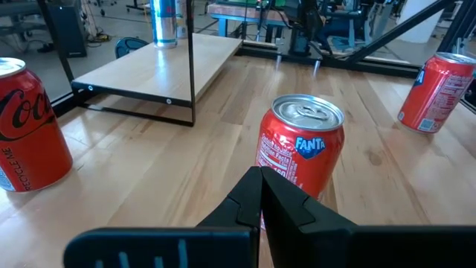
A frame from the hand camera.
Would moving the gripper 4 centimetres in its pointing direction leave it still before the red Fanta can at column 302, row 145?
yes
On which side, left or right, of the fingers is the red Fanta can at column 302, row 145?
right
